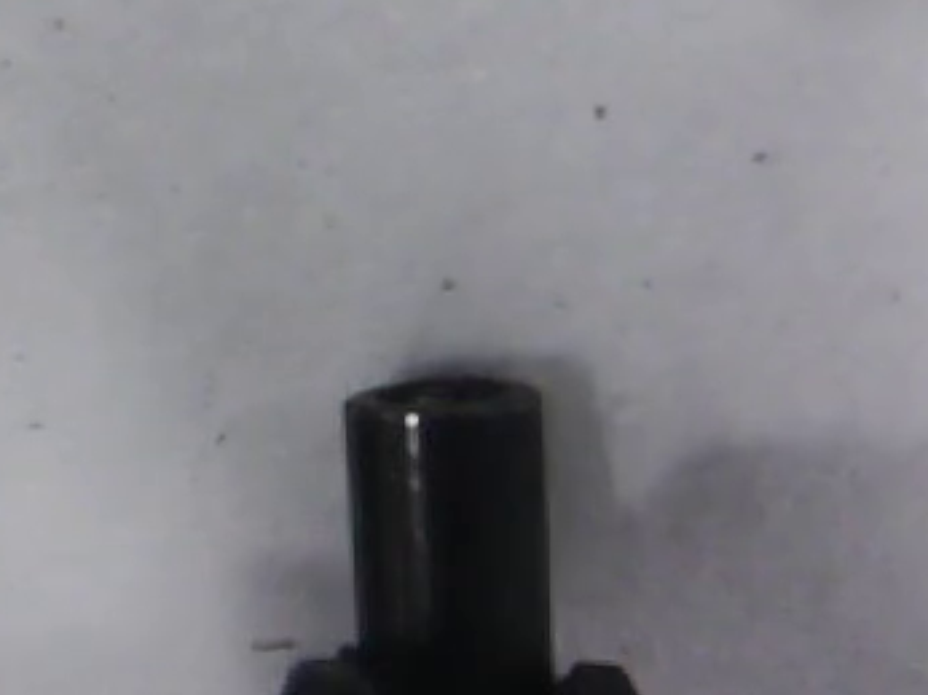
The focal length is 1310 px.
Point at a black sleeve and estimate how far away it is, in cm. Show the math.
Location: (449, 527)
Edge pixels: (355, 588), (548, 579)
Size in the image = √((548 − 355)² + (588 − 579)²) = 193 px
Physical size ≈ 1.7 cm
Distance = focal length × physical size ÷ size in the image = 1310 × 1.7 ÷ 193 = 11.5 cm
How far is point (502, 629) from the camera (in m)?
0.114
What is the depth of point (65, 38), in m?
0.111
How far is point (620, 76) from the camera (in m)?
0.105
